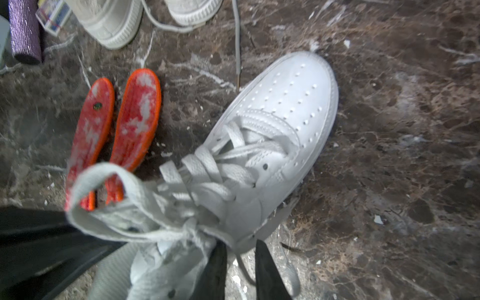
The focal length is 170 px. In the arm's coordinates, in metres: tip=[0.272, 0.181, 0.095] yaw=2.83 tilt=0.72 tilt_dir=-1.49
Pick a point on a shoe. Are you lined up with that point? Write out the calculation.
Shoe: pixel (217, 199)
Where the gripper would land if lowered straight down: (238, 250)
Error right in the picture ≈ -0.007 m
Error up in the picture ≈ 0.026 m
Picture right, in the arm's axes = (cos(yaw), sin(yaw)) = (cos(2.83), sin(2.83)) = (-0.952, 0.307)
Picture up, in the arm's axes = (-sin(yaw), cos(yaw)) = (-0.307, -0.952)
Move = error right * picture right + error up * picture up = -0.007 * (-0.952, 0.307) + 0.026 * (-0.307, -0.952) = (-0.001, -0.027) m
Goal = tip + move = (0.272, 0.181) + (-0.001, -0.027) = (0.271, 0.154) m
Distance to move = sqrt((-0.001)^2 + (-0.027)^2) = 0.027 m
Lined up (within 0.02 m)? 0.027 >= 0.02, so no
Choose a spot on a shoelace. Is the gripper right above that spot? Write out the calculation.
Shoelace: pixel (185, 29)
Where the gripper would land if lowered straight down: (238, 250)
Error right in the picture ≈ -0.100 m
Error up in the picture ≈ 0.232 m
Picture right, in the arm's axes = (cos(yaw), sin(yaw)) = (cos(2.83), sin(2.83)) = (-0.952, 0.307)
Picture up, in the arm's axes = (-sin(yaw), cos(yaw)) = (-0.307, -0.952)
Move = error right * picture right + error up * picture up = -0.100 * (-0.952, 0.307) + 0.232 * (-0.307, -0.952) = (0.024, -0.252) m
Goal = tip + move = (0.272, 0.181) + (0.024, -0.252) = (0.296, -0.071) m
Distance to move = sqrt(0.024^2 + (-0.252)^2) = 0.253 m
Lined up (within 0.02 m)? 0.253 >= 0.02, so no
